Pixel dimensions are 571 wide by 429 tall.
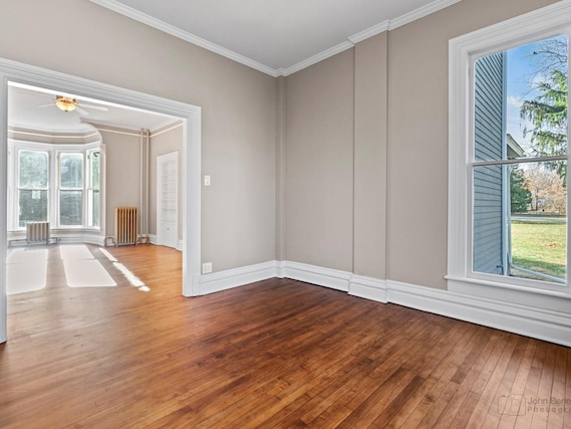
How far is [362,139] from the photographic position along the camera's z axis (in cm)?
344

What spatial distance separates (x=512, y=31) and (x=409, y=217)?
177 centimetres

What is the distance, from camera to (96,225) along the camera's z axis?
803 cm

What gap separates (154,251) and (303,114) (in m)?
4.54

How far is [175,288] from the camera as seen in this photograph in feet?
12.3

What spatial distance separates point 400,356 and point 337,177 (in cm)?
223

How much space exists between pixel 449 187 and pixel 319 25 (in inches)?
85.2

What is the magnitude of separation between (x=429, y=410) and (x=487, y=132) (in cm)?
240

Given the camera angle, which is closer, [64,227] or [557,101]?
[557,101]

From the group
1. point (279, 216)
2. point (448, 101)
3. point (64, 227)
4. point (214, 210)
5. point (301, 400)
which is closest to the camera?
point (301, 400)

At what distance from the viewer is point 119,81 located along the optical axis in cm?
291

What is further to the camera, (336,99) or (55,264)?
(55,264)

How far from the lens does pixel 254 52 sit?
3816 millimetres

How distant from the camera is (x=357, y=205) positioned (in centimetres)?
351

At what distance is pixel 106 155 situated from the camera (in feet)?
24.5

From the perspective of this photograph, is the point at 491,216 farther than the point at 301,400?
Yes

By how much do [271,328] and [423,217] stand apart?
1.83m

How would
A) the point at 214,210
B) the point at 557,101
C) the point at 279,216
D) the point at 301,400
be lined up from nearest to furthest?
1. the point at 301,400
2. the point at 557,101
3. the point at 214,210
4. the point at 279,216

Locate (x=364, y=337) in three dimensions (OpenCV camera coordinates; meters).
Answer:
(0.63, 0.98, 2.40)

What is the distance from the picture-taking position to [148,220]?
7.99 meters

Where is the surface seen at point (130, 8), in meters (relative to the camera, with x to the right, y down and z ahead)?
(-1.49, -1.99, 2.92)

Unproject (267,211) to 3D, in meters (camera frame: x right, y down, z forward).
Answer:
(-0.26, -0.04, 4.37)

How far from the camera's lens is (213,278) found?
3.65m
